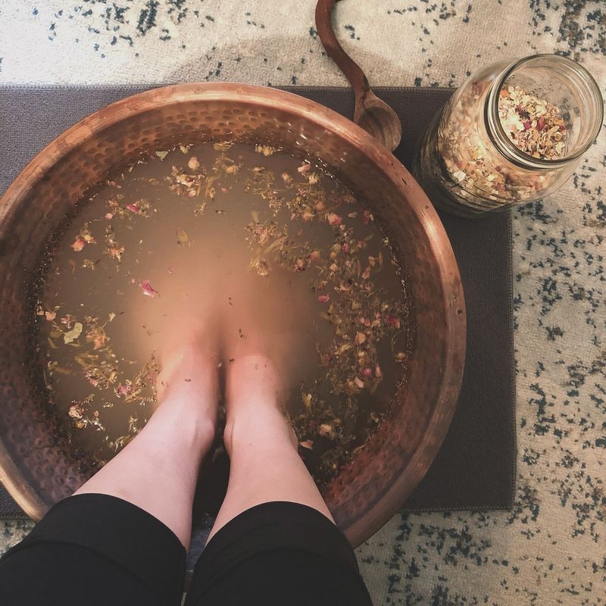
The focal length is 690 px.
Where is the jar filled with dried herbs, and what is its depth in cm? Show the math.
Location: (509, 135)
Endpoints: (426, 191), (592, 79)
Apparent span = sqrt((592 - 426)^2 + (191 - 79)^2) = 200 px
True span ≈ 15.0 cm
Distance from the camera = focal length * true span / apparent span = 690 * 15.0 / 200 = 51.8 cm
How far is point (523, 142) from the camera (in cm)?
51.1
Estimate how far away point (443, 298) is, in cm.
50.2
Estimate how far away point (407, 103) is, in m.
0.602
